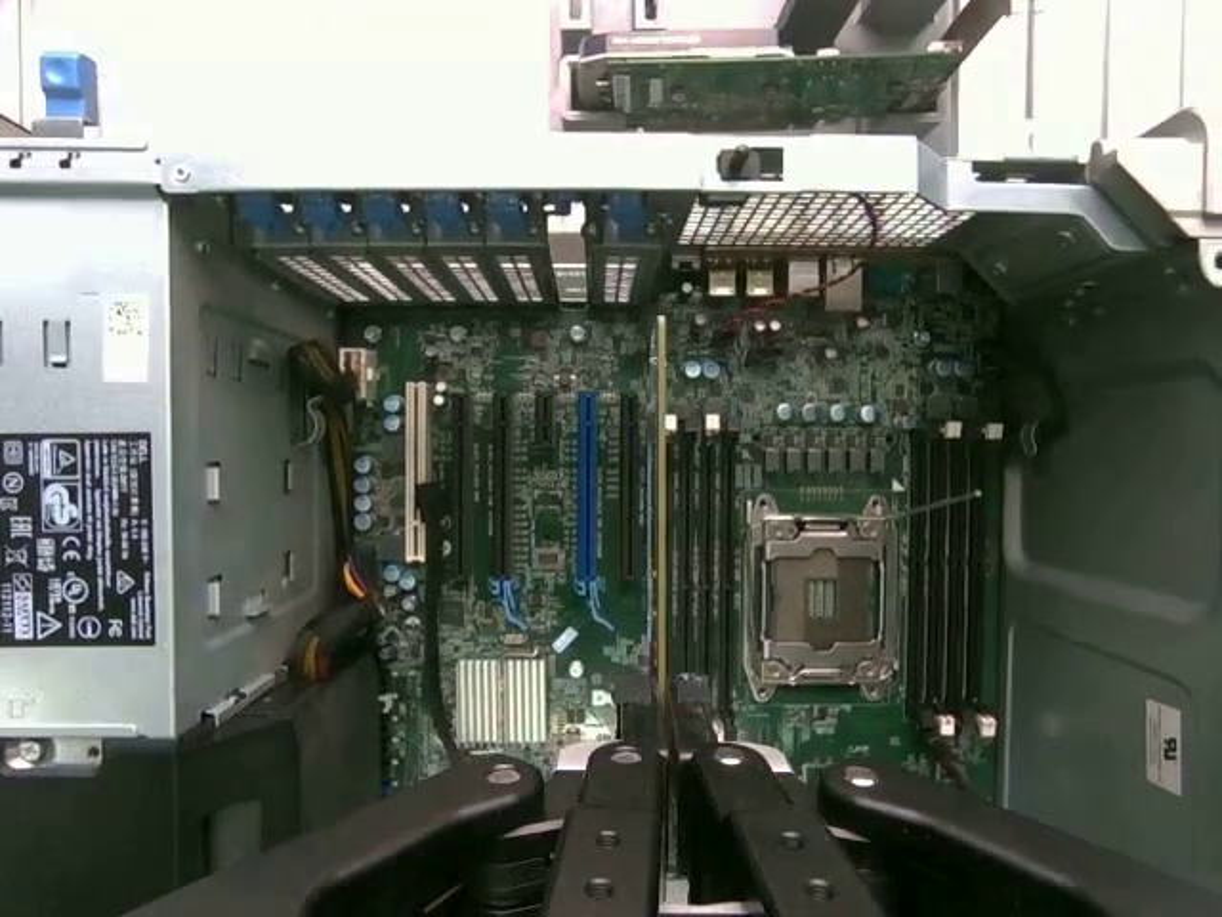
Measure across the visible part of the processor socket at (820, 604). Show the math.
Real span ≈ 8.2 cm
Endpoints: (819, 515), (822, 683)
Apparent span = √((822 − 819)² + (683 − 515)²) = 168 px
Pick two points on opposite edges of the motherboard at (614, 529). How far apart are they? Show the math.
Real span ≈ 31.7 cm
Endpoints: (354, 529), (997, 529)
Apparent span = 997 − 354 = 643 px
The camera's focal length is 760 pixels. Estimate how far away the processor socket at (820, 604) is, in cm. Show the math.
Distance = focal length × real span ÷ apparent span = 760 × 8.2 ÷ 168 = 37.1 cm
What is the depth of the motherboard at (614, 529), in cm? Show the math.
Distance = focal length × real span ÷ apparent span = 760 × 31.7 ÷ 643 = 37.5 cm
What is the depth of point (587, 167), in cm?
21.8
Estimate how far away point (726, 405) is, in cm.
37.0
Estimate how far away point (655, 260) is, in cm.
28.0
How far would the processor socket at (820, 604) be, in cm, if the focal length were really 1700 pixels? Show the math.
Distance = focal length × real span ÷ apparent span = 1700 × 8.2 ÷ 168 = 83.0 cm
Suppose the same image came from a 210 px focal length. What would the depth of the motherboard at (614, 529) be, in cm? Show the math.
Distance = focal length × real span ÷ apparent span = 210 × 31.7 ÷ 643 = 10.4 cm
